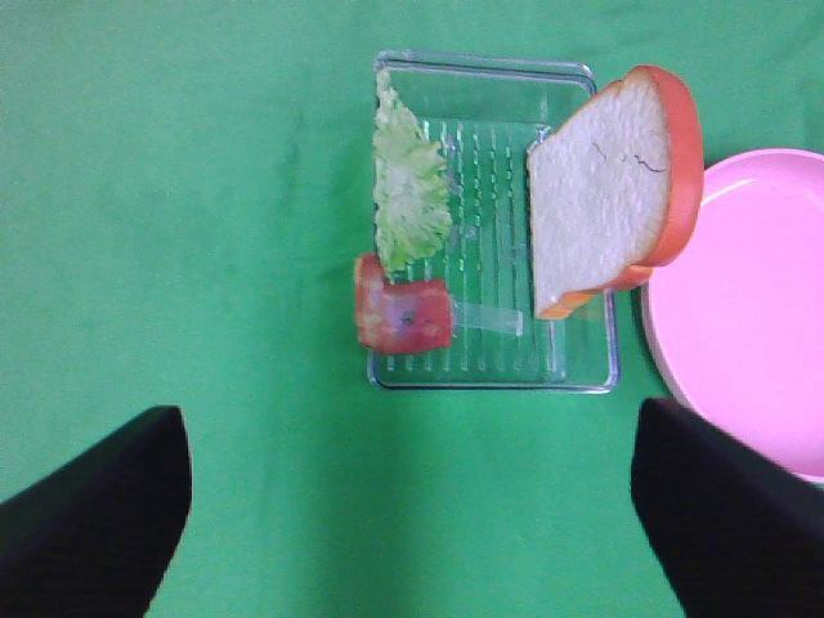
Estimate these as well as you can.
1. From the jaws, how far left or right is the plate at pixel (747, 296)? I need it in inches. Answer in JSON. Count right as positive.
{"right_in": 8.8}
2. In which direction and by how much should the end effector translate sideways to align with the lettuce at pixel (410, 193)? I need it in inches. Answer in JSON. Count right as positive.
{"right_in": 0.2}
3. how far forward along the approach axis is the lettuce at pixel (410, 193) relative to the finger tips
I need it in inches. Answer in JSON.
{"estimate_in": 11.0}
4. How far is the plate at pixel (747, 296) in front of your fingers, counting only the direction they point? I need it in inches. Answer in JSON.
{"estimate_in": 11.0}
